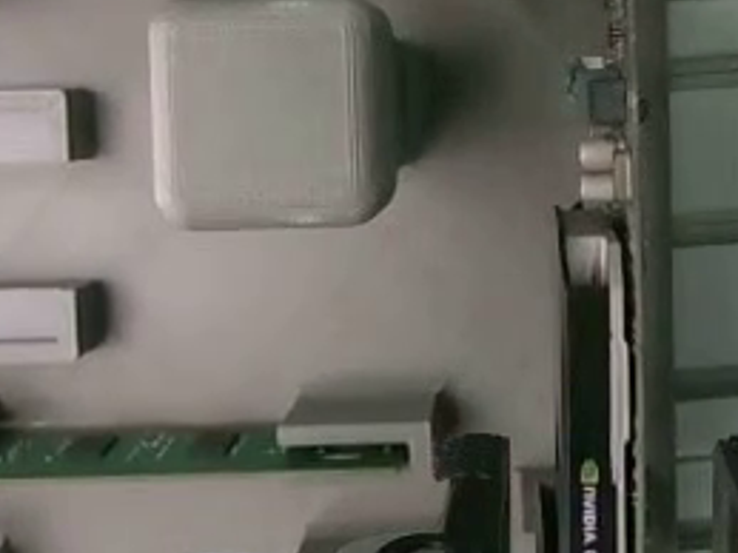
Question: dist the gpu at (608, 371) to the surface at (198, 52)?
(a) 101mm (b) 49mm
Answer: a

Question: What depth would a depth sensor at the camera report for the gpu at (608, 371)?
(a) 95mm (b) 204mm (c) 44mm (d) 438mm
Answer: b

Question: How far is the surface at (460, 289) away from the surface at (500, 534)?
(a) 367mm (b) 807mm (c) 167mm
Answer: c

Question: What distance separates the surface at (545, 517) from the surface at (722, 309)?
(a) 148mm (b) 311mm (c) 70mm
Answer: c

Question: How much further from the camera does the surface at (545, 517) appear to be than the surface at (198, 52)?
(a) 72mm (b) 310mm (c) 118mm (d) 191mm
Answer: c

